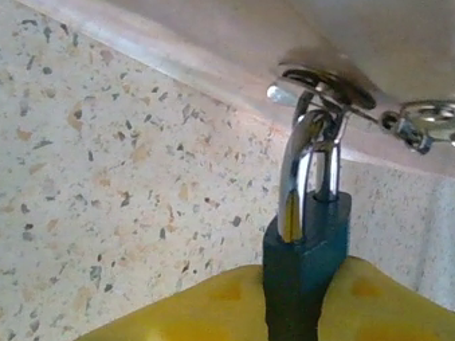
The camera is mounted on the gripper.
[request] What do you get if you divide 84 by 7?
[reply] Dividing 84 by 7 gives 12.
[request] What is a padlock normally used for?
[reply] It is used to fasten something shut so that it can't be opened without a key or code.
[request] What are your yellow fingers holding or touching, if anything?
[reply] The dark body of a padlock.
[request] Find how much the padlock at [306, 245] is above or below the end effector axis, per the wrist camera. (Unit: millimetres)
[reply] Up: 17 millimetres
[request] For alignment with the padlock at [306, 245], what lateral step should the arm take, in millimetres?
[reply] Right: 2 millimetres
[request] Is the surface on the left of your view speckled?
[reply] Yes, it is pale with many small coloured flecks.
